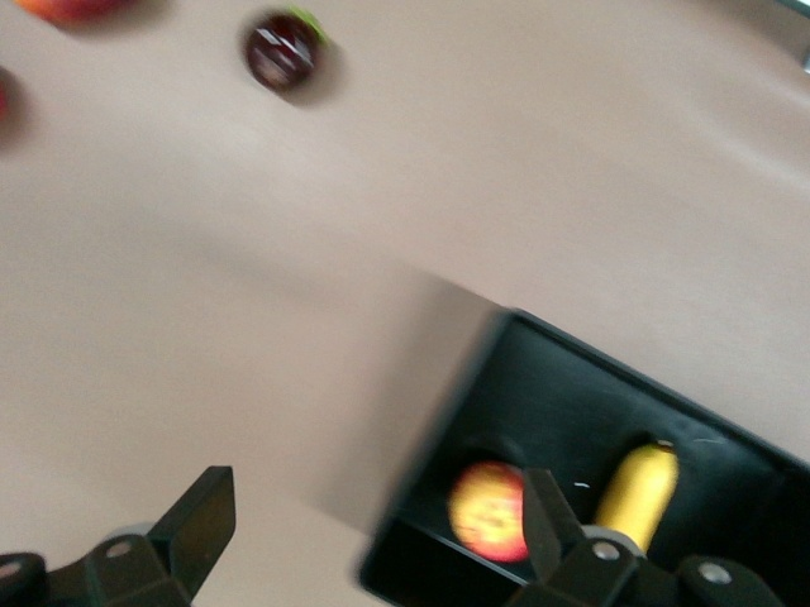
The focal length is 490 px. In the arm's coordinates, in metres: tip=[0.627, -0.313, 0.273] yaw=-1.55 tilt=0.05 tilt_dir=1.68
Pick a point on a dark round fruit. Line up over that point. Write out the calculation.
Dark round fruit: pixel (282, 47)
Where the gripper would land: (415, 349)
Gap right in the image ≈ -0.094 m
Gap up in the image ≈ 0.243 m
Image right, in the arm's axes = (cos(yaw), sin(yaw)) = (cos(-1.55), sin(-1.55)) = (0.021, -1.000)
Image up, in the arm's axes = (-sin(yaw), cos(yaw)) = (1.000, 0.021)
Move = gap right · image right + gap up · image up = -0.094 · (0.021, -1.000) + 0.243 · (1.000, 0.021) = (0.241, 0.099) m
Goal = tip + move = (0.627, -0.313) + (0.241, 0.099) = (0.868, -0.214) m
Distance to move = √(0.241² + 0.099²) = 0.261 m
Lined up to begin with (within 0.02 m)? 0.261 ≥ 0.02, so no
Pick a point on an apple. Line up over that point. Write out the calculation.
Apple: pixel (485, 505)
Where the gripper would land: (415, 349)
Gap right in the image ≈ 0.057 m
Gap up in the image ≈ -0.114 m
Image right, in the arm's axes = (cos(yaw), sin(yaw)) = (cos(-1.55), sin(-1.55)) = (0.021, -1.000)
Image up, in the arm's axes = (-sin(yaw), cos(yaw)) = (1.000, 0.021)
Move = gap right · image right + gap up · image up = 0.057 · (0.021, -1.000) + (-0.114) · (1.000, 0.021) = (-0.113, -0.059) m
Goal = tip + move = (0.627, -0.313) + (-0.113, -0.059) = (0.514, -0.372) m
Distance to move = √((-0.113)² + (-0.059)²) = 0.127 m
Lined up to begin with (within 0.02 m)? 0.127 ≥ 0.02, so no
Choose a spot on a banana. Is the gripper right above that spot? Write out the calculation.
Banana: pixel (639, 490)
Where the gripper would land: (415, 349)
Gap right in the image ≈ 0.185 m
Gap up in the image ≈ -0.113 m
Image right, in the arm's axes = (cos(yaw), sin(yaw)) = (cos(-1.55), sin(-1.55)) = (0.021, -1.000)
Image up, in the arm's axes = (-sin(yaw), cos(yaw)) = (1.000, 0.021)
Move = gap right · image right + gap up · image up = 0.185 · (0.021, -1.000) + (-0.113) · (1.000, 0.021) = (-0.109, -0.187) m
Goal = tip + move = (0.627, -0.313) + (-0.109, -0.187) = (0.518, -0.500) m
Distance to move = √((-0.109)² + (-0.187)²) = 0.216 m
Lined up (within 0.02 m)? 0.216 ≥ 0.02, so no
